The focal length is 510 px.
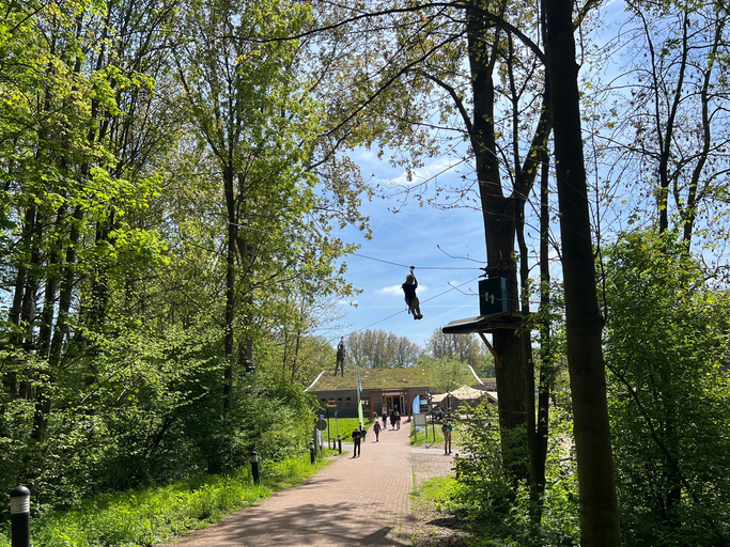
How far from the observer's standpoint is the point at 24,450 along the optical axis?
7.51 m

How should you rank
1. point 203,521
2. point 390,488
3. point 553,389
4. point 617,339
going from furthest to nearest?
point 390,488
point 203,521
point 553,389
point 617,339

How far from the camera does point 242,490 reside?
11.3 meters

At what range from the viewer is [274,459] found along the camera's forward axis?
16.6 meters

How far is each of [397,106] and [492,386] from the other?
59.0m

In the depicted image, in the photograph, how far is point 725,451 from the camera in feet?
19.2

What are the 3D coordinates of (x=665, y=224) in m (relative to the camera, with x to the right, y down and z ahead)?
(6.06, -0.98, 10.51)

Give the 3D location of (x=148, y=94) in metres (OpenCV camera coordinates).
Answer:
(-6.02, -4.96, 14.12)

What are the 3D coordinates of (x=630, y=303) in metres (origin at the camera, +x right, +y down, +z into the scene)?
(3.20, 0.37, 6.29)

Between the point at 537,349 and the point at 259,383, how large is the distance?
1373 centimetres

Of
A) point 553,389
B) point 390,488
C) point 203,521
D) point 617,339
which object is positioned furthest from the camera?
point 390,488

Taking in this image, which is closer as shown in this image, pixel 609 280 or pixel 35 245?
pixel 609 280

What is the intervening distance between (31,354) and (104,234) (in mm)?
5650

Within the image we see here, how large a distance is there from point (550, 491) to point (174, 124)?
13944 mm

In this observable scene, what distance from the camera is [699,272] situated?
6.89 m

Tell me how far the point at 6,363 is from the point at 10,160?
12.2 ft

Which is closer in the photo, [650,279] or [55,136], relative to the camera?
[650,279]

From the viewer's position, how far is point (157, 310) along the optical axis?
17487mm

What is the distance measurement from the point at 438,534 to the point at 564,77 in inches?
268

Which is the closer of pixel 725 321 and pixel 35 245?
pixel 725 321

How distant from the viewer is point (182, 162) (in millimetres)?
17071

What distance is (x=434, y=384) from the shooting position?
2403 inches

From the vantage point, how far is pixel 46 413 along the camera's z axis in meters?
8.39
